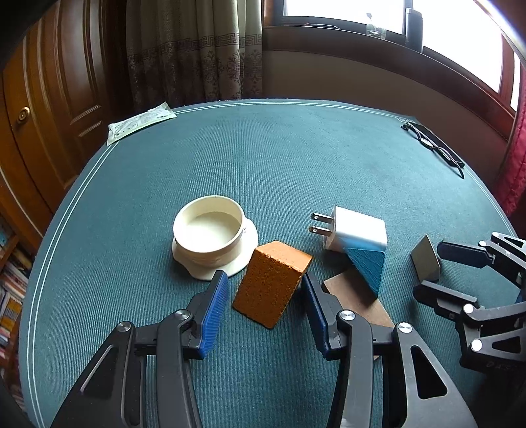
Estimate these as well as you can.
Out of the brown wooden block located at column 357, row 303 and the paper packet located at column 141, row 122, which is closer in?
Pretty sure it's the brown wooden block.
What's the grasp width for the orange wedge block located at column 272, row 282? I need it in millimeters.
I'd estimate 29 mm.
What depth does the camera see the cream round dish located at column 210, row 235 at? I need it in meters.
0.139 m.
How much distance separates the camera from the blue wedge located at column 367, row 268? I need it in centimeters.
Looks like 10.6 cm.
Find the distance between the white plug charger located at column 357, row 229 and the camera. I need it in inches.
It's 5.1 in away.
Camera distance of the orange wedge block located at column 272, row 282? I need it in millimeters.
The orange wedge block located at column 272, row 282 sits about 107 mm away.
